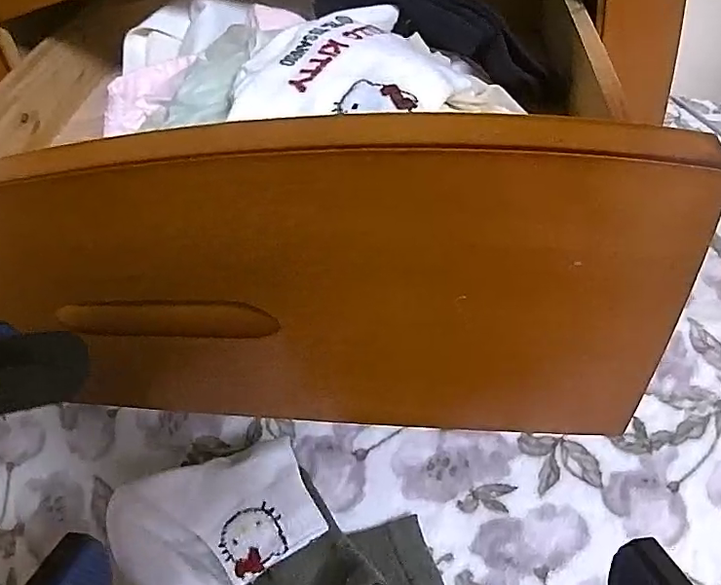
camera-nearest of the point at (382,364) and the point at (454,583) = The point at (382,364)
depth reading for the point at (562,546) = 324 millimeters
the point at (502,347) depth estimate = 208 millimeters
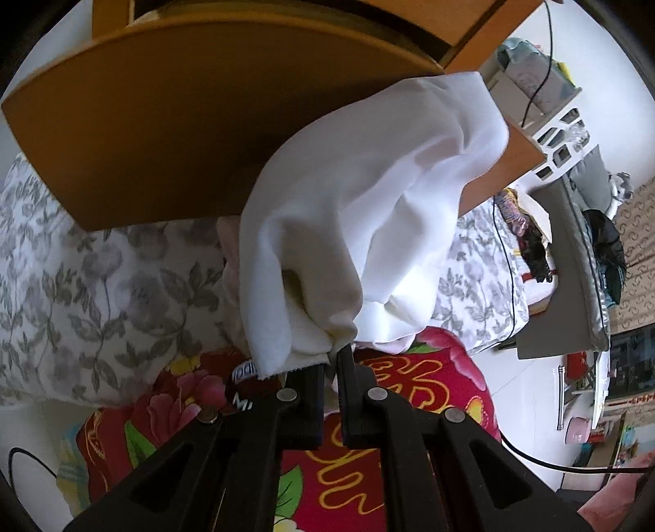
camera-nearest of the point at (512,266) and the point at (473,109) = The point at (473,109)
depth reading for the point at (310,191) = 78 millimeters
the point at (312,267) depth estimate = 89 millimeters
